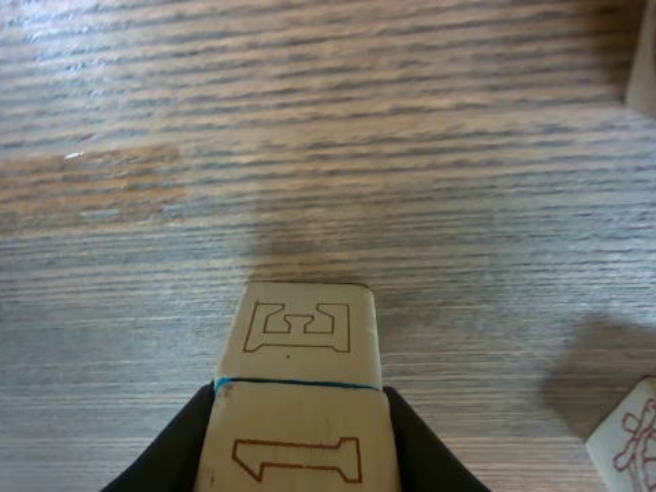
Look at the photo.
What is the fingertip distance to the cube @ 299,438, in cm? 2.8 cm
